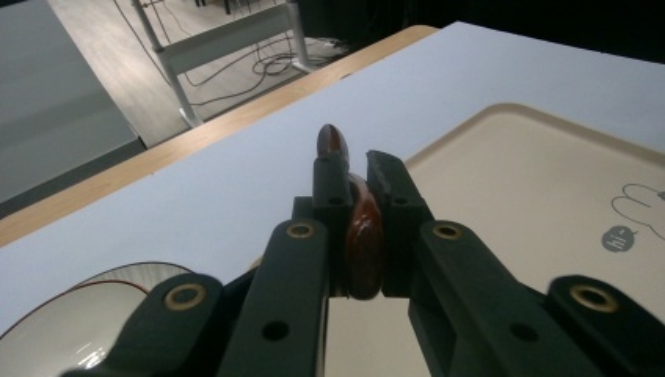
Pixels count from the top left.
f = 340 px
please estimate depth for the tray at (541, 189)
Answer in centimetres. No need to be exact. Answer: The depth is 32 centimetres.
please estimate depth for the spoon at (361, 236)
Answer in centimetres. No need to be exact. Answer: About 8 centimetres from the camera.
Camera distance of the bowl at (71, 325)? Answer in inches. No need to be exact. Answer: Roughly 9 inches from the viewpoint.
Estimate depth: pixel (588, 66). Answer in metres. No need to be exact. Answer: The depth is 0.47 metres.
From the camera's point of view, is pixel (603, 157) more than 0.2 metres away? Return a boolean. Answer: true
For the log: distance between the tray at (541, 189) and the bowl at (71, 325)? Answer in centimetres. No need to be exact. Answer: About 39 centimetres, straight-line.
